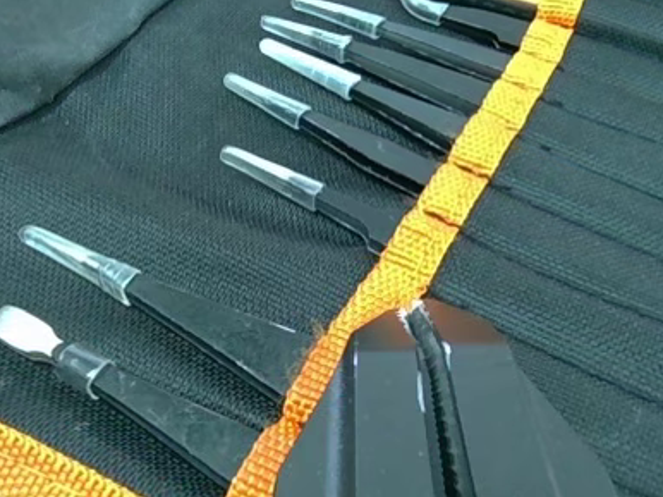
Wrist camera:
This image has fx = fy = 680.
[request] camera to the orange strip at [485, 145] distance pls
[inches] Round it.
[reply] 5 inches.
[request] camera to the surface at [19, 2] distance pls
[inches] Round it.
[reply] 6 inches.
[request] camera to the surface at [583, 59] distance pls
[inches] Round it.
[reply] 6 inches.
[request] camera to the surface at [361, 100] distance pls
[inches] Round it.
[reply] 6 inches.
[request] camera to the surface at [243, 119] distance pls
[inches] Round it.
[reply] 6 inches.
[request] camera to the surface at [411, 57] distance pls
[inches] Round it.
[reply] 6 inches.
